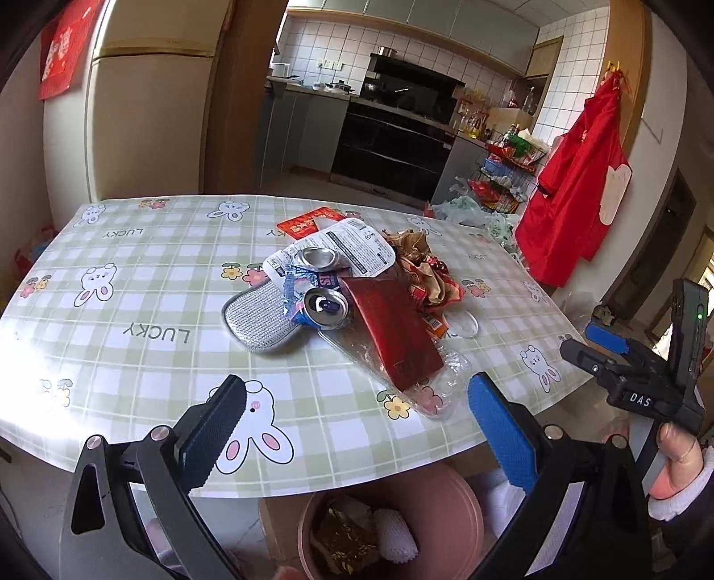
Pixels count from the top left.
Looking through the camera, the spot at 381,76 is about 1.918 m away.
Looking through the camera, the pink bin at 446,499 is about 0.330 m away.
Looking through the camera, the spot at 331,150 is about 2.072 m away.
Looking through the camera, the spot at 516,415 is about 0.078 m away.
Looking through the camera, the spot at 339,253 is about 0.366 m away.
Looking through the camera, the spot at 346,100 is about 1.779 m away.
